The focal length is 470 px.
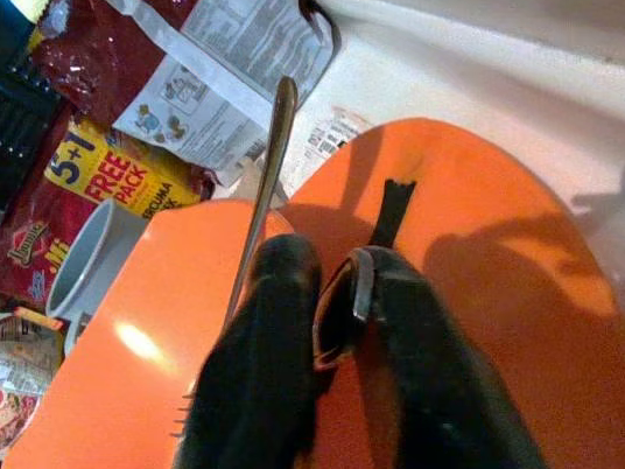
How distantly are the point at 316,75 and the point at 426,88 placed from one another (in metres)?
0.119

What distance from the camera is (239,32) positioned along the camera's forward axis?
29.9 cm

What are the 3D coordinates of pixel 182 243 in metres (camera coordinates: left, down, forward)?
(0.063, 0.004, 0.225)

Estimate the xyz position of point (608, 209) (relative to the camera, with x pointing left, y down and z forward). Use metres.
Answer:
(-0.082, -0.007, 0.134)

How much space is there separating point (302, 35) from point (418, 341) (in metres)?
0.281

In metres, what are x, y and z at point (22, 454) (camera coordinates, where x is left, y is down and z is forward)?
(0.142, 0.108, 0.227)

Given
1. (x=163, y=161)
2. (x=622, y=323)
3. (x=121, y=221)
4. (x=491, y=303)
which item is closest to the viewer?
(x=622, y=323)

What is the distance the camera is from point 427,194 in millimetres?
174

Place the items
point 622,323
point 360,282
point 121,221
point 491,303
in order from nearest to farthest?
point 360,282 < point 622,323 < point 491,303 < point 121,221

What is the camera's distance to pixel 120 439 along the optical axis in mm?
220

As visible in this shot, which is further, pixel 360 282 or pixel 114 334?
pixel 114 334

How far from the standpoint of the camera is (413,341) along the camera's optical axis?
0.069 m

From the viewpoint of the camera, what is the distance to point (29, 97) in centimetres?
49.1

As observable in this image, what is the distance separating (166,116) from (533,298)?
25.9cm

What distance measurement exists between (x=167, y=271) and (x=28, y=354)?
1.019 ft

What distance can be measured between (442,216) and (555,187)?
0.116 feet

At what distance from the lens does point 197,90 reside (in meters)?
0.307

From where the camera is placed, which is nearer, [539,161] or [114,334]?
[539,161]

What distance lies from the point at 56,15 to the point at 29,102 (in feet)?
0.752

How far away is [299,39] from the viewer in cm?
30.9

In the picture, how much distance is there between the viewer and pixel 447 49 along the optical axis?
189 millimetres

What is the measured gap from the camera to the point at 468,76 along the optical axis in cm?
18.8

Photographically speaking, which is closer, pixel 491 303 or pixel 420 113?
pixel 491 303
